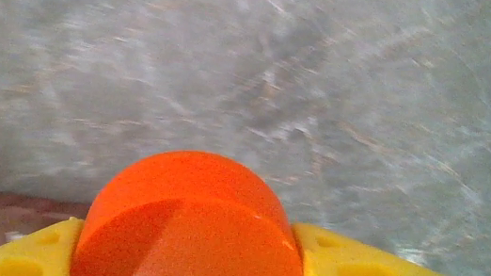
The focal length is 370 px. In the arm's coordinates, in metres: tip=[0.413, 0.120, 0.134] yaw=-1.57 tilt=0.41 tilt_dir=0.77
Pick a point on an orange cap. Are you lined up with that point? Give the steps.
Orange cap: pixel (186, 249)
Spot straight below the gripper: (195, 243)
Offset right in the image: about 0.005 m (as if seen from straight overhead; perspective puts the point's pixel left of the landing spot)
Offset up in the image: about 0.012 m
Image right, in the arm's axes = (cos(yaw), sin(yaw)) = (cos(-1.57), sin(-1.57)) = (0.001, -1.000)
Image up, in the arm's axes = (-sin(yaw), cos(yaw)) = (1.000, 0.001)
Move = offset right * image right + offset up * image up = 0.005 * (0.001, -1.000) + 0.012 * (1.000, 0.001) = (0.012, -0.005) m
New position = tip + move = (0.413, 0.120) + (0.012, -0.005) = (0.425, 0.115) m
Length of the move = sqrt(0.012^2 + (-0.005)^2) = 0.013 m
Lined up (within 0.02 m)? 0.013 < 0.02, so yes
